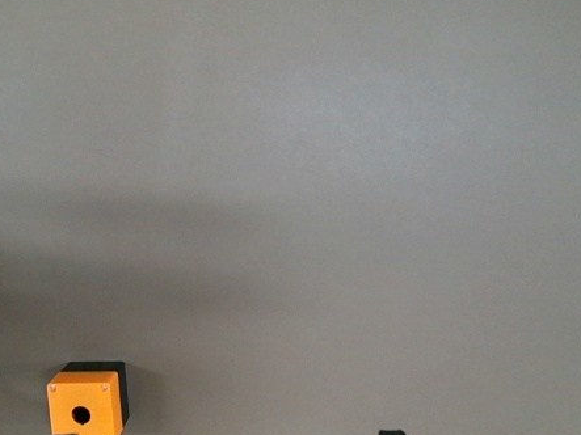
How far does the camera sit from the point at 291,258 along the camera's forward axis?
596 mm

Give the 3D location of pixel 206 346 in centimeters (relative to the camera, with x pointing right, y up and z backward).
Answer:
(-10.2, -15.7, -60.4)

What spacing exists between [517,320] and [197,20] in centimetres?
50.6

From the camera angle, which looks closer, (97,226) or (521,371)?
(97,226)

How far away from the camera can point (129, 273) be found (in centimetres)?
59.0

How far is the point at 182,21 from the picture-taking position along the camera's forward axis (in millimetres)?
561

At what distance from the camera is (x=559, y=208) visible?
60.0 cm

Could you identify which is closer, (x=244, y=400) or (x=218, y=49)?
(x=218, y=49)

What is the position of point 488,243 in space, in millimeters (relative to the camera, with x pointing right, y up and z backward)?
(230, -31, -602)

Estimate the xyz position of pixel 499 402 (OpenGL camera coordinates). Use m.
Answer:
(0.259, -0.231, -0.626)

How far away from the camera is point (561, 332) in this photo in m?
0.618

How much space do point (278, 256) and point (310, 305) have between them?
71mm

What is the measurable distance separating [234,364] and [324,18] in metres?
0.411

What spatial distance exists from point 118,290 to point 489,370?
46.1 cm

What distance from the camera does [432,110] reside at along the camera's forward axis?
0.582 m

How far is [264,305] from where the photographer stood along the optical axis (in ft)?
1.971

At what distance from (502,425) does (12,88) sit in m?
0.710

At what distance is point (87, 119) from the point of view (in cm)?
56.8

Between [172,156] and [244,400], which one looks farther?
[244,400]

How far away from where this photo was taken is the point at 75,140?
570 mm

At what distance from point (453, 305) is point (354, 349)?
12.8 cm
